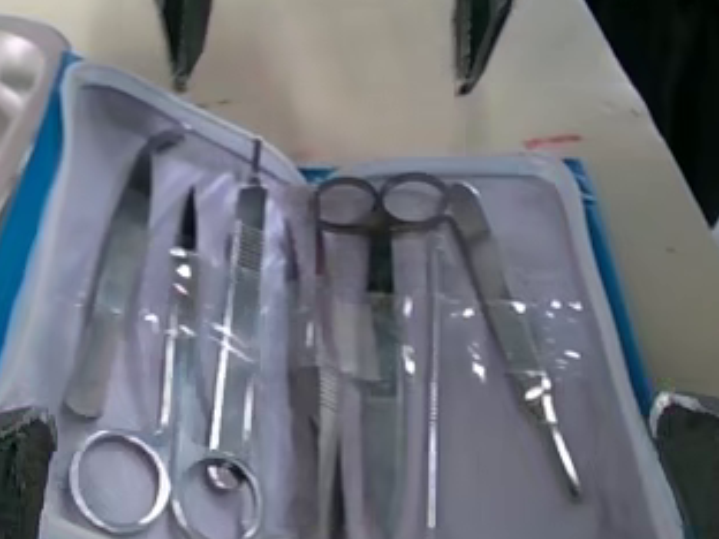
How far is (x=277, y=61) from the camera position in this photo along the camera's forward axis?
357 millimetres

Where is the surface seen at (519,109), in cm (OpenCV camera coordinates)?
(5.5, -5.5, 32.9)

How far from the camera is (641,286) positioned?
10.34 inches

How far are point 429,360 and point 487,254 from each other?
0.045 meters

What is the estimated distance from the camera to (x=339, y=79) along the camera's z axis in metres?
0.347

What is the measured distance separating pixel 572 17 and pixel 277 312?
200 mm

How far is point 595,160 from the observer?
0.307 meters

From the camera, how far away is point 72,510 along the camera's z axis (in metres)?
0.183

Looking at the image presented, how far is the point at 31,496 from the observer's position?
9.0 centimetres

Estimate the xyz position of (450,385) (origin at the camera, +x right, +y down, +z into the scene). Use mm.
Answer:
(23, 30, 234)

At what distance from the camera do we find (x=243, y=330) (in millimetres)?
240

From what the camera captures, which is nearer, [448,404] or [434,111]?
[448,404]

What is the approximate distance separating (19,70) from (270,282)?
0.483 feet

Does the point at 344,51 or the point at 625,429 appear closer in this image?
the point at 625,429

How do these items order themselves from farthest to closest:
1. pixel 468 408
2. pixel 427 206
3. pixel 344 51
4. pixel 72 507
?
1. pixel 344 51
2. pixel 427 206
3. pixel 468 408
4. pixel 72 507

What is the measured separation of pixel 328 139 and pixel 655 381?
138mm

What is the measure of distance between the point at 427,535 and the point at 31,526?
127mm

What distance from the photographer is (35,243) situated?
208 millimetres

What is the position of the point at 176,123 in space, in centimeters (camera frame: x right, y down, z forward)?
(-5.3, -4.2, 26.6)

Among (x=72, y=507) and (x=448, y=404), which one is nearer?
(x=72, y=507)

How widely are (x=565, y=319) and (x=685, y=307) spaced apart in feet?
0.111

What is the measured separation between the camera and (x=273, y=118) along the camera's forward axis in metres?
0.329

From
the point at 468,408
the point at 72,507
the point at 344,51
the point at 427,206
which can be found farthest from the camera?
the point at 344,51
